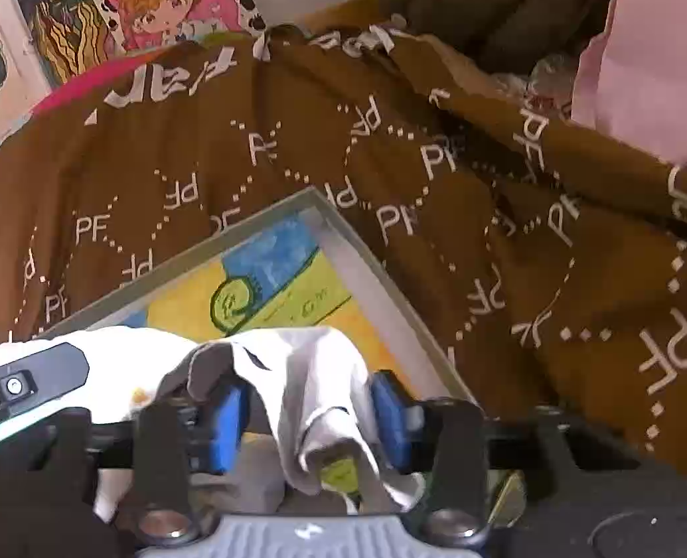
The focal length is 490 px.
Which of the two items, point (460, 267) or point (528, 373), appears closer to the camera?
point (528, 373)

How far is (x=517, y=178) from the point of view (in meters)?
0.282

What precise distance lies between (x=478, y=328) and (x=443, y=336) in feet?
0.064

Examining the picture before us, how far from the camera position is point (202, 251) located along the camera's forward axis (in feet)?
1.123

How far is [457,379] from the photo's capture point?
0.204 meters

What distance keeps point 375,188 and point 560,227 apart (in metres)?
0.137

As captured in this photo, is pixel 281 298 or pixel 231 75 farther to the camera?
pixel 231 75

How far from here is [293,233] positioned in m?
0.342

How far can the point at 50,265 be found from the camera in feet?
1.222

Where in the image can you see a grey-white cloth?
(312, 385)

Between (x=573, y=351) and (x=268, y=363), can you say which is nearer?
(x=268, y=363)

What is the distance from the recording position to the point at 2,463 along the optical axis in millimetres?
60

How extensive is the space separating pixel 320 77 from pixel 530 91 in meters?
0.180

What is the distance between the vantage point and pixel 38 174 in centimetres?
42.3

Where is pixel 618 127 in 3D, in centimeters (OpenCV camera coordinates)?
(15.7, -8.4, 23.8)

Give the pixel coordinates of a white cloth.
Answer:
(133, 359)

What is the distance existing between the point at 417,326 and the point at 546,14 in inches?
13.13

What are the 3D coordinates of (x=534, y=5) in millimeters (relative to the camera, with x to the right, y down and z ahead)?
(179, -247, 376)

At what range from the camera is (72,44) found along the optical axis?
73.1 cm
